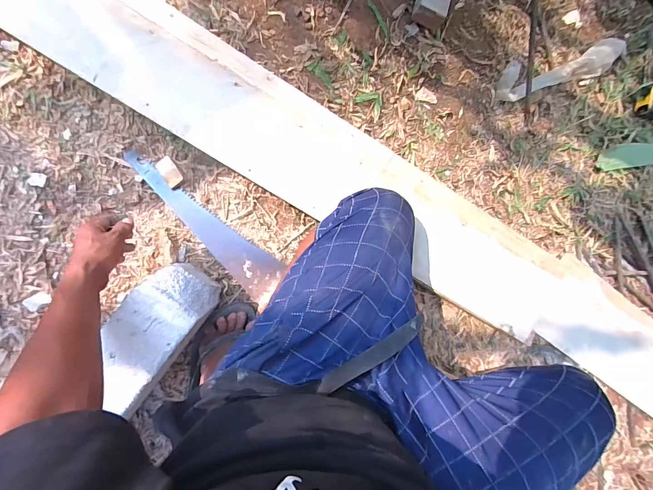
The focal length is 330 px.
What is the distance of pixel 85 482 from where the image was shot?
0.185 metres

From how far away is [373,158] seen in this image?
0.649 meters

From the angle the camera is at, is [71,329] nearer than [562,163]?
Yes

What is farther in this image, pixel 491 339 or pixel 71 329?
pixel 491 339

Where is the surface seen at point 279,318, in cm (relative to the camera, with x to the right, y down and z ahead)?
(-6.4, 10.0, 45.0)

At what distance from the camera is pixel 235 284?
680mm

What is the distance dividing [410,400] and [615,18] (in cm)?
120.8

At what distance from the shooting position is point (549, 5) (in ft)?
2.884

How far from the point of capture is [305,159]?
0.636m

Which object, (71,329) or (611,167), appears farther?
(611,167)

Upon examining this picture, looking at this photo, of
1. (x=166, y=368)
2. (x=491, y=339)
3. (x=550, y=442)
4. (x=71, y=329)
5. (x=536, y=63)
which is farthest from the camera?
(x=536, y=63)

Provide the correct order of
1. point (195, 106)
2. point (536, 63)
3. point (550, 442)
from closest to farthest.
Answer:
1. point (550, 442)
2. point (195, 106)
3. point (536, 63)

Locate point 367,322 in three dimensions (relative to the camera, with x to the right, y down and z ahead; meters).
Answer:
(0.056, 0.108, 0.463)

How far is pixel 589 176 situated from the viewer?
0.867 metres

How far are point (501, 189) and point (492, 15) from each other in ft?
1.348

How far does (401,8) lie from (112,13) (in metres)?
0.553

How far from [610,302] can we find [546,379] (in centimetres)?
44.4

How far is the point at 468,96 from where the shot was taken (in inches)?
31.03

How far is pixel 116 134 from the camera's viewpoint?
0.670 meters

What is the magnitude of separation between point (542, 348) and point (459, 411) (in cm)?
47.1

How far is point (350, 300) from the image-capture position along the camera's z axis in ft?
1.472

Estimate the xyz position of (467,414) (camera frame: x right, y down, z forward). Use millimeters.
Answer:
(189, 226, 446)

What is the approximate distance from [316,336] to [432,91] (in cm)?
62.3
